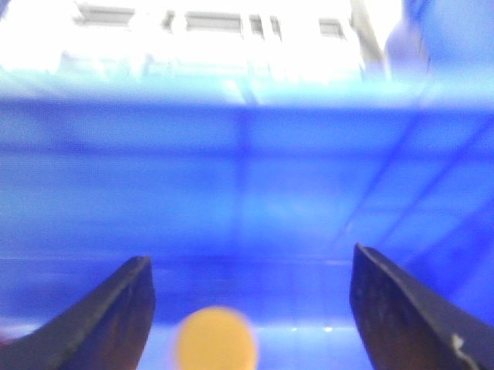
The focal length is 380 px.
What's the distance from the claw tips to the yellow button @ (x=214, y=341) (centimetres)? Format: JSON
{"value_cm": 7.2}
